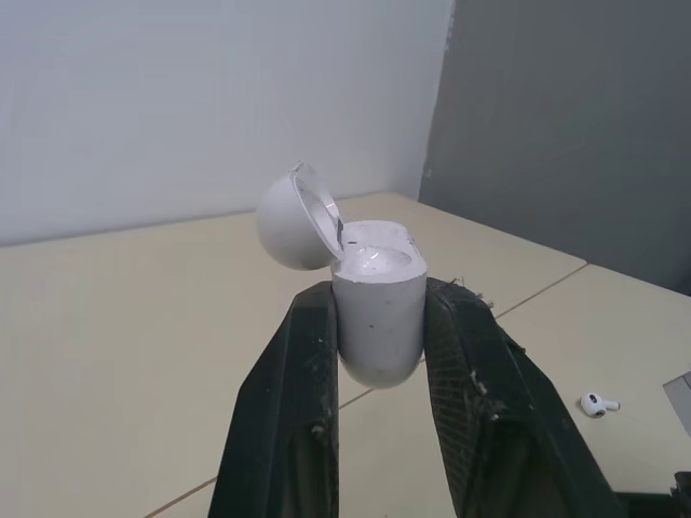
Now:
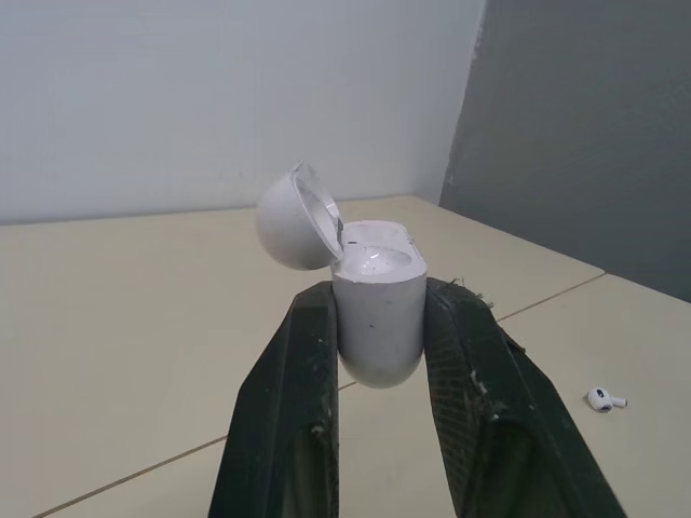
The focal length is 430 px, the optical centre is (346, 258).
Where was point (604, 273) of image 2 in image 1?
[586, 264]
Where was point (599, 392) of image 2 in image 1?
[592, 397]
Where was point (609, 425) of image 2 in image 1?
[603, 431]
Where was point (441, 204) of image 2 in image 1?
[420, 199]
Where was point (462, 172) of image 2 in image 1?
[440, 165]
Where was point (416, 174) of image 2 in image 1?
[394, 170]
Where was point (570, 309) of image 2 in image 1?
[556, 305]
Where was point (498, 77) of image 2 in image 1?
[471, 68]
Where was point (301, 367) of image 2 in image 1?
on the gripper
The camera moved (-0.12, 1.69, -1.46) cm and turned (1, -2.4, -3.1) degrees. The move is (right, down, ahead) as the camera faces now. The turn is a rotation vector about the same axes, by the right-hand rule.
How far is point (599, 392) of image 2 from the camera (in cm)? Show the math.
Match in image 1: (592, 397)
Lens distortion: small
Without the rotation = (592, 397) rotated by (-1, 2.4, 3.1) degrees = (610, 423)
Disparity in y = 423 - 392 = 31 px
Pixels from centre = 423 - 258 = 165 px
Depth = (focal length · move down - pixels from centre · move ahead) / disparity = (430 · 1.69 - 165 · (-1.46)) / 31 = (726.7 - (-240.9)) / 31 = 967.6 / 31 = 31.2 cm
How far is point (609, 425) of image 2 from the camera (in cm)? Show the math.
Match in image 1: (603, 431)
Lens distortion: small
Without the rotation = (603, 431) rotated by (-1, 2.4, 3.1) degrees = (620, 459)
Disparity in y = 459 - 425 = 34 px
Pixels from centre = 459 - 258 = 201 px
Depth = (focal length · move down - pixels from centre · move ahead) / disparity = (430 · 1.69 - 201 · (-1.46)) / 34 = (726.7 - (-293.46)) / 34 = 1020.16 / 34 = 30.0 cm
